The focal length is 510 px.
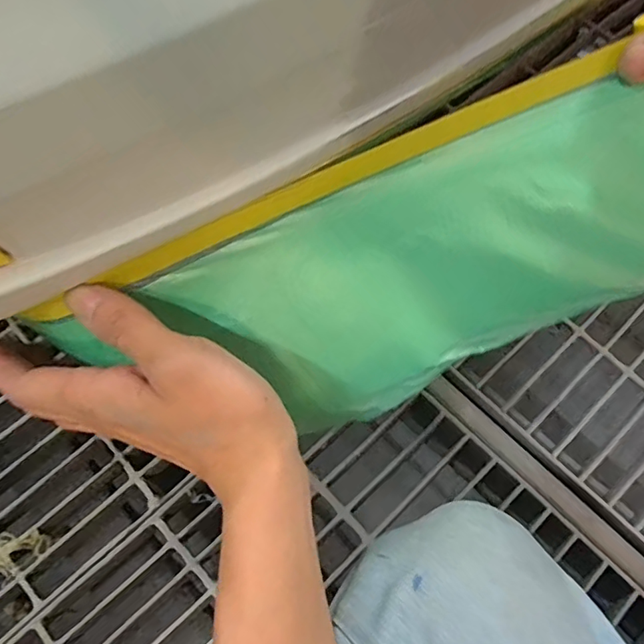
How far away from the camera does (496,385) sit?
0.88m

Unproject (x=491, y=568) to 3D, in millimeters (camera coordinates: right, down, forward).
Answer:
(88, 128, 246)

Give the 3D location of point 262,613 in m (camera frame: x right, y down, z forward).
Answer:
(-0.025, 0.123, 0.211)

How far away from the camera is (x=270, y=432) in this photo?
0.24m

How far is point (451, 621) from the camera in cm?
23.2

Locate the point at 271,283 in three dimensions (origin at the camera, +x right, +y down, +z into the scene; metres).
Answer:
(-0.026, -0.020, 0.285)

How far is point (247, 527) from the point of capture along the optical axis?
233mm

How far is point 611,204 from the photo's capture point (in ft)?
0.98

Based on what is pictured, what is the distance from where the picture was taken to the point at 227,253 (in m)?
0.27

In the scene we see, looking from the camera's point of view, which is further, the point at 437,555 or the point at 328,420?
the point at 328,420

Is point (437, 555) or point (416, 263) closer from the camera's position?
point (437, 555)

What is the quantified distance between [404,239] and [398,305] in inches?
1.55

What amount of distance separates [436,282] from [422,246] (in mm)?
24

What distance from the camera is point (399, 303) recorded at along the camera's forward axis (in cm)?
30.3

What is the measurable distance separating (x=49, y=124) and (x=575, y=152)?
9.87 inches

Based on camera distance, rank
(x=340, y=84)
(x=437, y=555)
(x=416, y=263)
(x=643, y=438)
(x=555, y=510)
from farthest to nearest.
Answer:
1. (x=643, y=438)
2. (x=555, y=510)
3. (x=416, y=263)
4. (x=437, y=555)
5. (x=340, y=84)

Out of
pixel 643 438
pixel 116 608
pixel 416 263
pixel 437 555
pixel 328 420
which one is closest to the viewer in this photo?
pixel 437 555

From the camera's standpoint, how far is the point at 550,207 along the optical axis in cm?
29.1

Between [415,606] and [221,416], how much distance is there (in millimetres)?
138

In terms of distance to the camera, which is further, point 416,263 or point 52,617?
point 52,617

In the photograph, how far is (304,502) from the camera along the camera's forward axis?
24.8 cm

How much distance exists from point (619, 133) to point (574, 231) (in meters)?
0.06

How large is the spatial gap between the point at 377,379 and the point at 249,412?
0.350 feet
